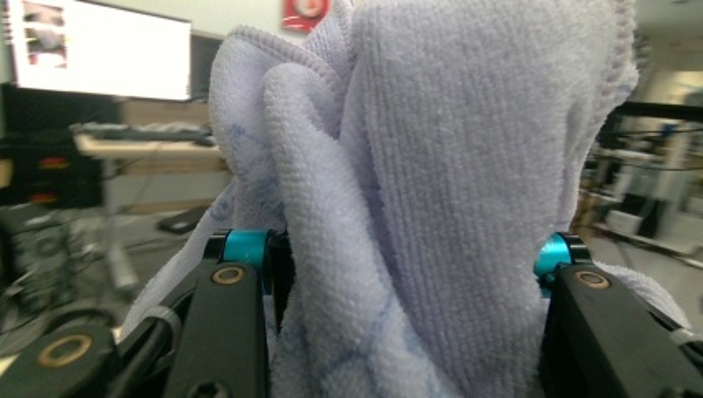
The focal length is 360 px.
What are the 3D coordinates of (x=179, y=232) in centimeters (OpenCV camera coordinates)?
(-102.0, 20.1, 212.7)

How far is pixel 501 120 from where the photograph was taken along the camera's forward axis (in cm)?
6.4

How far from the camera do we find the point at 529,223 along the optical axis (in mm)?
66

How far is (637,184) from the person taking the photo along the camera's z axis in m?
2.957

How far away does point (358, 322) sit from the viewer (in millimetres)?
62

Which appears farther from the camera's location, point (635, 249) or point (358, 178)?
point (635, 249)

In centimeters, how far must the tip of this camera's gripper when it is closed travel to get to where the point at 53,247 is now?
167.4

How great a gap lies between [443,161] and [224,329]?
0.155 ft

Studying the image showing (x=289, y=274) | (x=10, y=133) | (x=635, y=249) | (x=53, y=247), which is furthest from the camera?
(x=635, y=249)

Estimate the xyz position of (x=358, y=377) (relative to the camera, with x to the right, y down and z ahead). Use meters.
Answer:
(0.001, 0.031, 0.062)

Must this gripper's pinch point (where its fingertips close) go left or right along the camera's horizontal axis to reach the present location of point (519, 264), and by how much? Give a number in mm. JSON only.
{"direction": "right", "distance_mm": 22}

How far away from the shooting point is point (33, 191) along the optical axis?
2.041m

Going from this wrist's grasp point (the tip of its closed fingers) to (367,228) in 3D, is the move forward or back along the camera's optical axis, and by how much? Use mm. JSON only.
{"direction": "back", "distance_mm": 46}

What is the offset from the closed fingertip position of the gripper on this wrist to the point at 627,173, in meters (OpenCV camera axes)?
(2.319, -0.225, 2.902)

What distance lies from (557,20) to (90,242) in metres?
2.195

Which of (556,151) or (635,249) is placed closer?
(556,151)

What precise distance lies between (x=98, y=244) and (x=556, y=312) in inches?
84.98

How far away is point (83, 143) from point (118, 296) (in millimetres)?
628

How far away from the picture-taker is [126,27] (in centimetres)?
148.2

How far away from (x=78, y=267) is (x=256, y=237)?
1978 mm

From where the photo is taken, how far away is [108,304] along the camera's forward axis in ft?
4.653

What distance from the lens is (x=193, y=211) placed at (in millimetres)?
2388

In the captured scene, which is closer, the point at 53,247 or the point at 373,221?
the point at 373,221

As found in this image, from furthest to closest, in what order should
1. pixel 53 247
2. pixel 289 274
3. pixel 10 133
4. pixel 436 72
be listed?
pixel 10 133, pixel 53 247, pixel 289 274, pixel 436 72

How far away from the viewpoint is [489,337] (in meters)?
0.068

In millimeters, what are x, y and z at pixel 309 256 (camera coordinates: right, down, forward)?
(-8, 10, 65)
